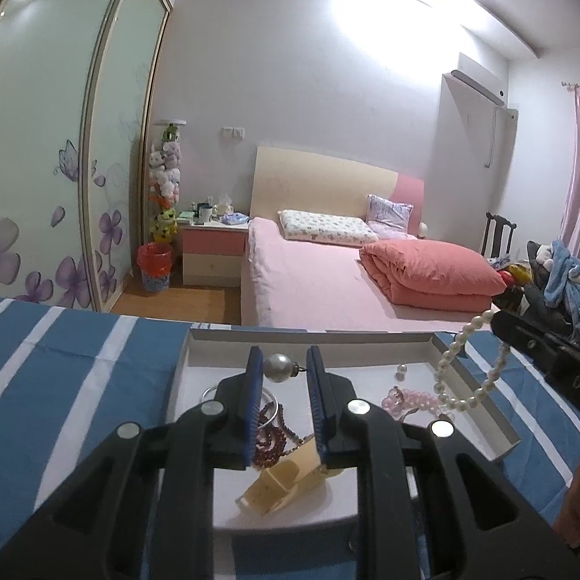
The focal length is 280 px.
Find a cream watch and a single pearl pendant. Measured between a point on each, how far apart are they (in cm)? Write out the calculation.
Cream watch: at (281, 480), depth: about 13.8 cm
Single pearl pendant: at (277, 366), depth: about 12.3 cm
Gap across the image: about 8.0 cm
Depth gap = 13.8 - 12.3 = 1.5 cm
Straight-line distance = sqrt(gap across the image^2 + depth gap^2) = sqrt(8.0^2 + 1.5^2) = 8.1 cm
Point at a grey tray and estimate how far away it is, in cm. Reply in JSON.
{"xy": [494, 415], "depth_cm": 21.8}
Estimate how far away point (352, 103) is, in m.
1.81
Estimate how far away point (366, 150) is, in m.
2.00
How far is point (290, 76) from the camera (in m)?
1.66
